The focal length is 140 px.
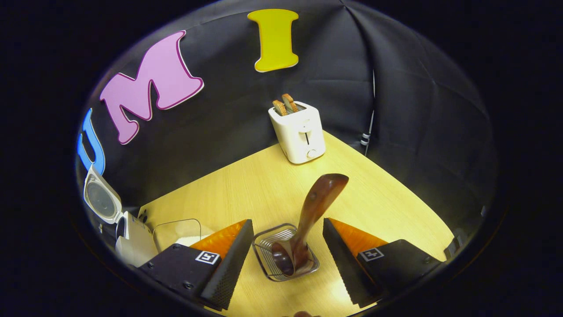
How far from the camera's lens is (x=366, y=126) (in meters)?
0.57

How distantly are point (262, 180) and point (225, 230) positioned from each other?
0.32 m

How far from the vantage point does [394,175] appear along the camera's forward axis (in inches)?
20.55

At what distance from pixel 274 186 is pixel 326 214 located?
0.574ft

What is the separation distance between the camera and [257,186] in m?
0.42

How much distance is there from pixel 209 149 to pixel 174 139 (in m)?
0.14

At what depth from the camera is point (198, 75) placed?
0.26 m

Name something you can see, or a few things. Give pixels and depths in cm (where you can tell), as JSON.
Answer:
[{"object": "toaster", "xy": [298, 131], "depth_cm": 36.6}, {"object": "wire chopstick holder", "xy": [271, 264]}, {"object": "clear rice container", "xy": [178, 231]}, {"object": "wooden spoon", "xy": [314, 209], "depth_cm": 12.1}]

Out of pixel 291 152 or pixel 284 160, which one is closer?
pixel 291 152

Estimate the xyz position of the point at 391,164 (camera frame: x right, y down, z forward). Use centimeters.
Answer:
(51.2, 1.3, 51.9)

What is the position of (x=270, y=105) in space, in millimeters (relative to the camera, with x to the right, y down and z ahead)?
(-42, -234, 469)

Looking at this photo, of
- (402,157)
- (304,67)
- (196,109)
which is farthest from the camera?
(402,157)

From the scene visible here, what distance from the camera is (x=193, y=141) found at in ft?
1.35

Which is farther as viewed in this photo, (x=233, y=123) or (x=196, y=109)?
(x=233, y=123)

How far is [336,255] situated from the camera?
0.290 ft

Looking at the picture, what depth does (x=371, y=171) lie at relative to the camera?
1.085 ft

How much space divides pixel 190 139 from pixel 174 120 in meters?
0.10

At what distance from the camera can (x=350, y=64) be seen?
0.36 metres
